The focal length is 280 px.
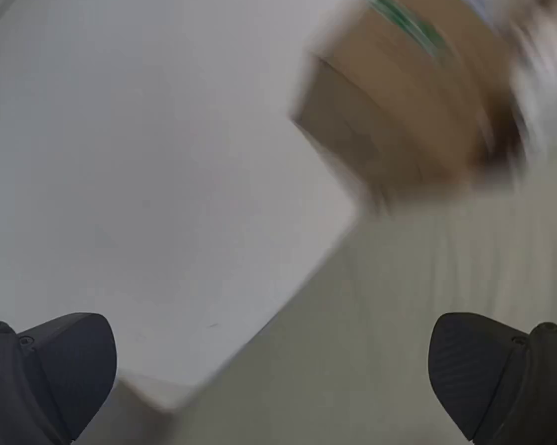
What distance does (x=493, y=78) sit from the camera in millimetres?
597

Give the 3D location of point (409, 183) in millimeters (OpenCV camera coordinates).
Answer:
(398, -109, 797)

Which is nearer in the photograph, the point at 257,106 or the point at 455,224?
the point at 455,224

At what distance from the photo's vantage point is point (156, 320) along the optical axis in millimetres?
1216

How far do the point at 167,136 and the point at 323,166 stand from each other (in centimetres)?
71.4

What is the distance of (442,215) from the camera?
0.801 metres

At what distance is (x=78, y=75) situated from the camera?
1104 mm

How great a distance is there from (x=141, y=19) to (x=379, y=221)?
158.0 centimetres

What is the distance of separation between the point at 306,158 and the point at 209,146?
0.428 meters

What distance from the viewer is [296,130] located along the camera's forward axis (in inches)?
46.99

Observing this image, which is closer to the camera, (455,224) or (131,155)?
(455,224)

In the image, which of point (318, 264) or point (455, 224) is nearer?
point (455, 224)

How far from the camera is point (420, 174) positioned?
690 mm

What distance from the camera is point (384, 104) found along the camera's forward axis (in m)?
0.603

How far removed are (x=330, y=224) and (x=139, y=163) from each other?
0.906 meters

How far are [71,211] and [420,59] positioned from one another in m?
1.558

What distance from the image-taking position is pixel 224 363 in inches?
47.33

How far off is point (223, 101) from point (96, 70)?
2.414ft

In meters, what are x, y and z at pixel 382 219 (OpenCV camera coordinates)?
(0.471, -0.005, 1.232)

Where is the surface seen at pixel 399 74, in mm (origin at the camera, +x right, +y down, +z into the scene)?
(307, -358, 594)

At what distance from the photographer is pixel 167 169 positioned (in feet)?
3.850
